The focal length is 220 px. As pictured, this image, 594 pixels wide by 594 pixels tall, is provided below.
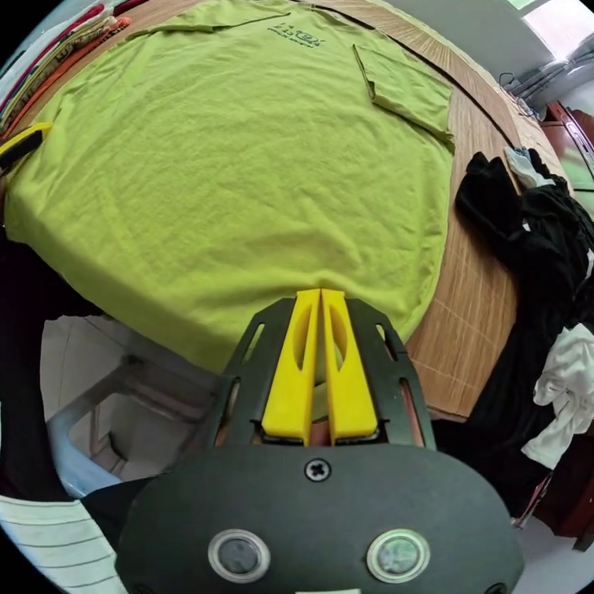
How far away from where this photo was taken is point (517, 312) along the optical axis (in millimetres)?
217

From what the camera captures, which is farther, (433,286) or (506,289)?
(506,289)

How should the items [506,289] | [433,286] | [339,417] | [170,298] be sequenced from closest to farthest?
[339,417] → [170,298] → [433,286] → [506,289]

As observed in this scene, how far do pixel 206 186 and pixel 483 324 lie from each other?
308mm

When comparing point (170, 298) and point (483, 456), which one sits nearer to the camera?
point (170, 298)

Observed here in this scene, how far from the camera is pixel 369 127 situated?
18.8cm

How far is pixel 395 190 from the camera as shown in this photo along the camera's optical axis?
18.4 centimetres

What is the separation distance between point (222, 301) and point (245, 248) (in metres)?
0.039

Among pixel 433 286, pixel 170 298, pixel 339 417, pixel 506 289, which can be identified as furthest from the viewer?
pixel 506 289

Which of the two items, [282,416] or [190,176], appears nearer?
[282,416]

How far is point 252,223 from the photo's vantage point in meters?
0.150

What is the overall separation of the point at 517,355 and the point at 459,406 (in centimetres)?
13.1

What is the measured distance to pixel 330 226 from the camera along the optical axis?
16.4cm

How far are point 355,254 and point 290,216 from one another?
5.8 centimetres

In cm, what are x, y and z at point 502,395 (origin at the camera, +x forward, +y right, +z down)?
(17.8, 25.3, 12.4)

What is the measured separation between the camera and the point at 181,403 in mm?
451

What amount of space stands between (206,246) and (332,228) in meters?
0.094

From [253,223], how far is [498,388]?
324 millimetres

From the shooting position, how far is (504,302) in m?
0.211

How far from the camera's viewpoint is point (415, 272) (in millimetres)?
174

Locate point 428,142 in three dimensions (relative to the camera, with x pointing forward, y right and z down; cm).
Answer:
(20.4, 15.8, -19.7)

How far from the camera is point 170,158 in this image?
0.464 feet

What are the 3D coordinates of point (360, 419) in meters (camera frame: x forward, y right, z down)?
(0.058, 0.019, 0.037)
